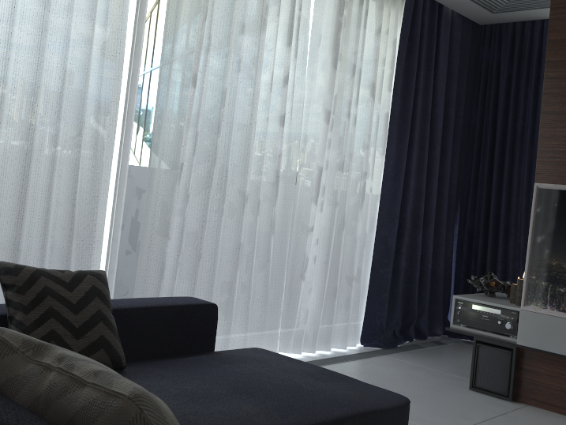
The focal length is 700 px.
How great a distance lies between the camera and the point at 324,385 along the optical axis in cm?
262

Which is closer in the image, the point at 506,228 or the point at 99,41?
the point at 99,41

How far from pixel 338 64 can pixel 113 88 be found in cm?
169

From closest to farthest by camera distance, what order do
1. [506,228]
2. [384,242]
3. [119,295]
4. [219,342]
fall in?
1. [119,295]
2. [219,342]
3. [384,242]
4. [506,228]

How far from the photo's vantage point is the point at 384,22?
4.79 m

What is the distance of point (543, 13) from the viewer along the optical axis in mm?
5211

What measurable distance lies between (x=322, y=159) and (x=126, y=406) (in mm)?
3427

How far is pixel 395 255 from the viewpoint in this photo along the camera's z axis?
5168 mm

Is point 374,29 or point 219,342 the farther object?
point 374,29

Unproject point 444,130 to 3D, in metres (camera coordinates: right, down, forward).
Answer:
(1.27, -0.65, 5.49)

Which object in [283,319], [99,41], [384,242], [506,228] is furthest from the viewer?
[506,228]

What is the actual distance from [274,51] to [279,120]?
397mm

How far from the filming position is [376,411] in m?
2.46

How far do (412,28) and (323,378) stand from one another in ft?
10.2

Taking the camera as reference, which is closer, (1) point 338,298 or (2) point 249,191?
(2) point 249,191

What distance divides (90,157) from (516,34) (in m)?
3.75

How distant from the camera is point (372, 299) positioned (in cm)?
496

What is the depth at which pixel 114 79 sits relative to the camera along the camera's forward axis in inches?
128

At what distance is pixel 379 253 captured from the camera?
4.97 meters

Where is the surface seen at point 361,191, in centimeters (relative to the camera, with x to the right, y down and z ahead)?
(52, -14, 470)

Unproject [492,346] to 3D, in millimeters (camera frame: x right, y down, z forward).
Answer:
(1173, 746, 4025)

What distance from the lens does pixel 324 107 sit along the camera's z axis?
4326 millimetres

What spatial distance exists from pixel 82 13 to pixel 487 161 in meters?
3.59
